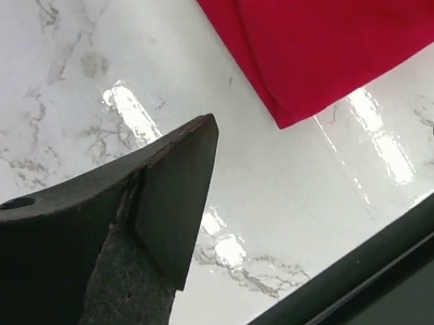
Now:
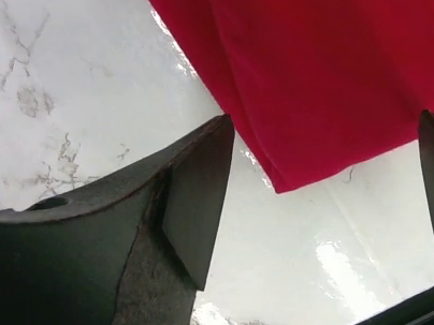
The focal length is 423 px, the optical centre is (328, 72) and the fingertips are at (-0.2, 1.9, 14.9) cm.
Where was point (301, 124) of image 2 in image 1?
[298, 66]
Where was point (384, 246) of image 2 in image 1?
[364, 177]
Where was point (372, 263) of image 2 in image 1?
[355, 193]
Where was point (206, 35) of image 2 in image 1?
[227, 7]
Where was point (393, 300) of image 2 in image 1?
[375, 228]
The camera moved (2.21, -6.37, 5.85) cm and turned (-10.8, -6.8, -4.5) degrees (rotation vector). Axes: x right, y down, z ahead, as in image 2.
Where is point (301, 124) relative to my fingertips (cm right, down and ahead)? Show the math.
Same point in image 1: (298, 66)
Lens distortion: small
With the camera's turn undone = (298, 66) rotated by (10.8, 6.8, 4.5) degrees = (352, -15)
Disparity in y = -15 − 124 = -139 px
Pixels from centre = -15 − 72 = -87 px
Depth = (focal length × move down − pixels from centre × move ahead) / disparity = (423 × (-6.37) − (-87) × 5.85) / (-139) = (-2694.51 − (-508.95)) / (-139) = -2185.56 / (-139) = 15.7 cm
Right of the camera = (x − centre x) × depth / focal length = (301 − 328) × 15.7 / 423 = -1.0 cm
Down from the camera = (y − centre y) × depth / focal length = (124 − 72) × 15.7 / 423 = 1.9 cm
Offset = (right, down, depth) − fingertips = (-1.0, 1.9, 15.7) − (-0.2, 1.9, 14.9) = (-0.8, 0.0, 0.8) cm
Would closing now pinch that exact spot? yes
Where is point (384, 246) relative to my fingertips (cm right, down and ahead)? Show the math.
Same point in image 1: (364, 177)
Lens distortion: small
With the camera's turn undone = (364, 177) rotated by (10.8, 6.8, 4.5) degrees = (408, 101)
Disparity in y = 101 − 246 = -145 px
Pixels from centre = 101 − 72 = 29 px
Depth = (focal length × move down − pixels from centre × move ahead) / disparity = (423 × (-6.37) − 29 × 5.85) / (-145) = (-2694.51 − 169.65) / (-145) = -2864.16 / (-145) = 19.8 cm
Right of the camera = (x − centre x) × depth / focal length = (384 − 328) × 19.8 / 423 = 2.6 cm
Down from the camera = (y − centre y) × depth / focal length = (246 − 72) × 19.8 / 423 = 8.1 cm
Offset = (right, down, depth) − fingertips = (2.6, 8.1, 19.8) − (-0.2, 1.9, 14.9) = (2.8, 6.2, 4.9) cm
Would closing now pinch that exact spot? no
